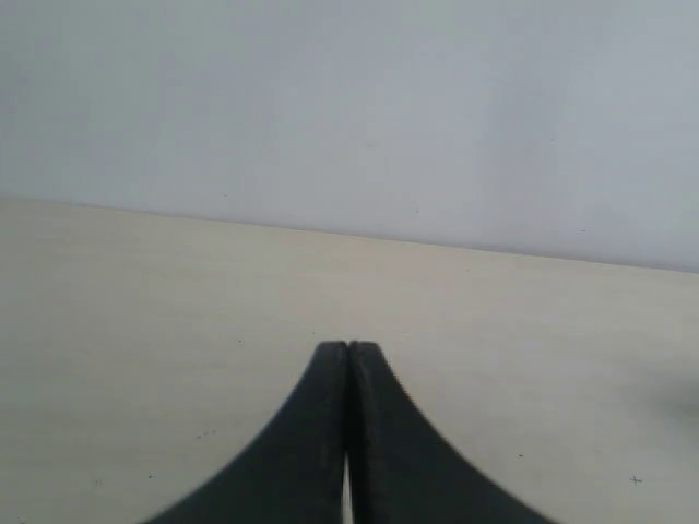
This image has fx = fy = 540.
**how much deeper in the frame is pixel (309, 234) than pixel (344, 365)**
It's 59.5 cm deeper.

**Where along the depth axis is pixel (472, 171), counting from the camera?**
The depth is 70.1 cm.

**Pixel (649, 42) — depth?**
The camera is 64.7 cm from pixel (649, 42).

**How far away from the viewer does pixel (32, 122) sit?**
About 60.3 cm from the camera.

**Compute the depth of pixel (246, 26) in camera coordinates.**
About 58.2 cm from the camera.

**Distance of pixel (667, 278) from camera < 120 cm? (Y/N)**
Y.

**If you measured straight from pixel (667, 278) to pixel (472, 171) with a ruler, what would you get?**
About 33.3 cm.

